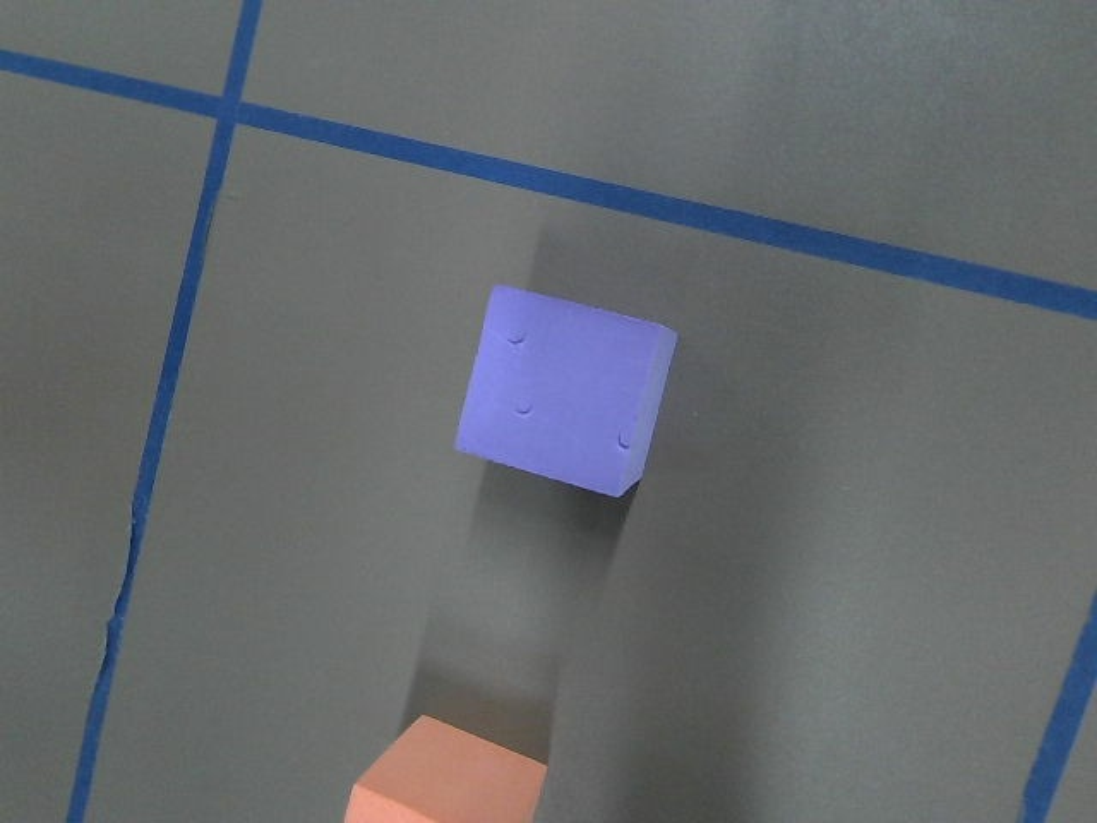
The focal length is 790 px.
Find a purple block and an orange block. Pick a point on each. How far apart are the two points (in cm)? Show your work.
Purple block: at (563, 390), depth ≈ 26.8 cm
Orange block: at (449, 780), depth ≈ 30.8 cm
Gap across the image ≈ 15.8 cm
Depth gap = 30.8 - 26.8 = 4.0 cm
Straight-line distance = √(gap across the image² + depth gap²) = √(15.8² + 4.0²) = 16.3 cm
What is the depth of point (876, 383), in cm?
29.9
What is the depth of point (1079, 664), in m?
0.29
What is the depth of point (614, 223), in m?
0.32
